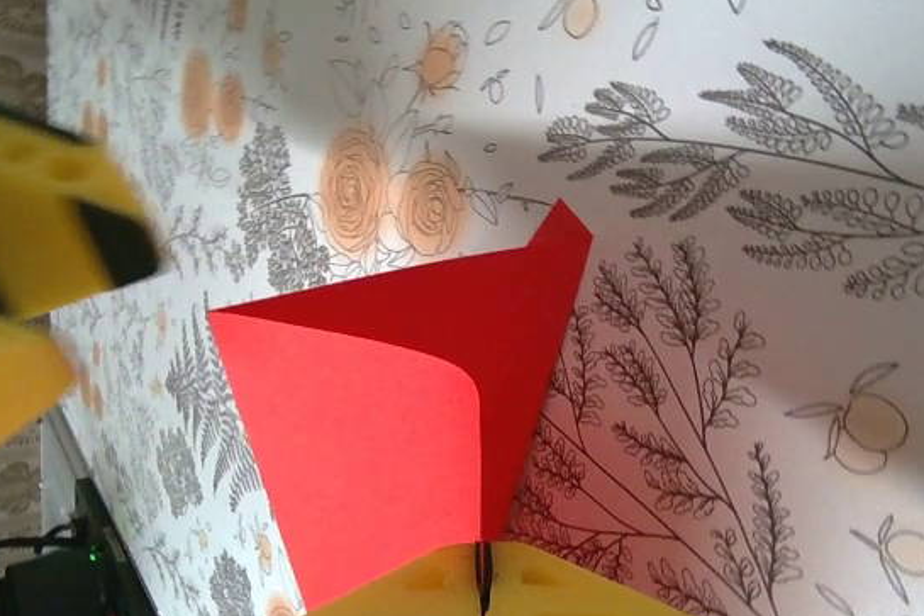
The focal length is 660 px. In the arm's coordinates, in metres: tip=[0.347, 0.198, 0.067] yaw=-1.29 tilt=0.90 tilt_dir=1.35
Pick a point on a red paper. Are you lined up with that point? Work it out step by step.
Red paper: pixel (389, 389)
Where the gripper would land if lowered vertically: (690, 492)
Gap right in the image ≈ -0.032 m
Gap up in the image ≈ 0.023 m
Image right, in the arm's axes = (cos(yaw), sin(yaw)) = (cos(-1.29), sin(-1.29)) = (0.277, -0.961)
Image up, in the arm's axes = (-sin(yaw), cos(yaw)) = (0.961, 0.277)
Move = gap right × image right + gap up × image up = -0.032 × (0.277, -0.961) + 0.023 × (0.961, 0.277) = (0.013, 0.037) m
Goal = tip + move = (0.347, 0.198) + (0.013, 0.037) = (0.360, 0.235) m
Length of the move = √(0.013² + 0.037²) = 0.039 m
Lined up (within 0.02 m)? 0.039 ≥ 0.02, so no
